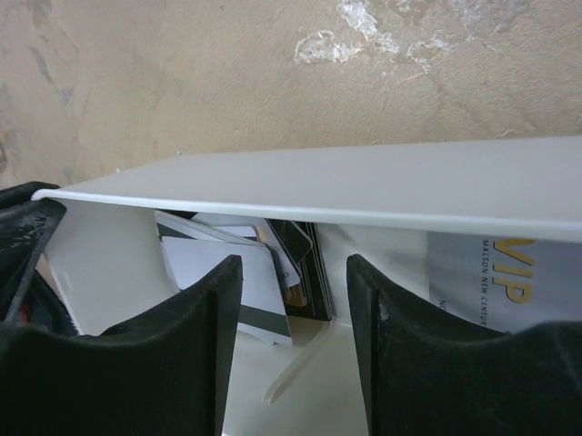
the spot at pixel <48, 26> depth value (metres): 0.282
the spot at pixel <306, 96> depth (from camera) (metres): 0.170
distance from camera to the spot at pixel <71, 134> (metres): 0.305
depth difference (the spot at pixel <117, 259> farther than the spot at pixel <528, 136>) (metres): 0.074
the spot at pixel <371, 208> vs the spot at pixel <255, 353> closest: spot at pixel <371, 208>
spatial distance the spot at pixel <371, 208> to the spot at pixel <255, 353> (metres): 0.142
